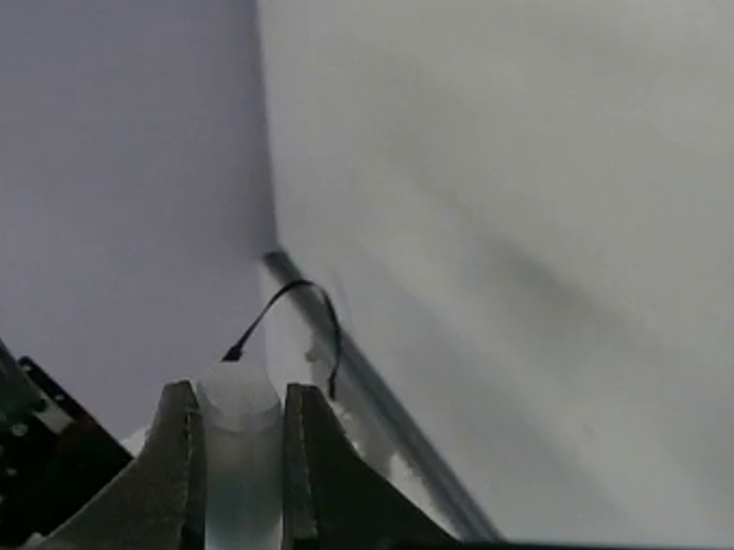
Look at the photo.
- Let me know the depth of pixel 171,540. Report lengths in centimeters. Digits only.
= 7.7
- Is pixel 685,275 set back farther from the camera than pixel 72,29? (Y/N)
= N
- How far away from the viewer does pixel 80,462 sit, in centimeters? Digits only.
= 34.5
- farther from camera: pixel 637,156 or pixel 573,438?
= pixel 573,438
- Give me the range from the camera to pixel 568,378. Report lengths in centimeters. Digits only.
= 39.5
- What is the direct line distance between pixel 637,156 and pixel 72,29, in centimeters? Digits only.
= 64.5
